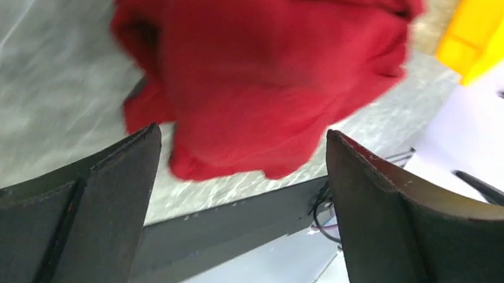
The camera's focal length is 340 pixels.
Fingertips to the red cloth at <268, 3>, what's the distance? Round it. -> ~0.06 m
